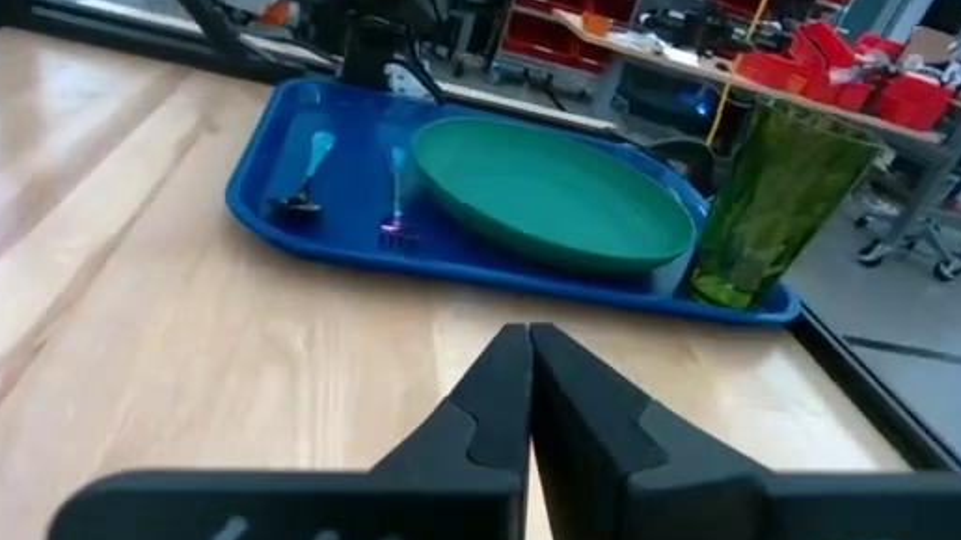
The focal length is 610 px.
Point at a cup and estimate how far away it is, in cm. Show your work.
Location: (805, 155)
Edges: (740, 307), (823, 114)
Apparent span = √((823 − 740)² + (307 − 114)²) = 210 px
Actual span ≈ 14.7 cm
Distance = focal length × actual span / apparent span = 610 × 14.7 / 210 = 42.7 cm
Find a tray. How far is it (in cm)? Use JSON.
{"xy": [375, 120], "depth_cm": 62.0}
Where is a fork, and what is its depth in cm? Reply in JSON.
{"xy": [395, 237], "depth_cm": 42.6}
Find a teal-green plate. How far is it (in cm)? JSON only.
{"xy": [531, 187], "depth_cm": 55.8}
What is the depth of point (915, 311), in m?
2.704
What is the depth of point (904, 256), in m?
3.342
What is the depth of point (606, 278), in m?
0.447
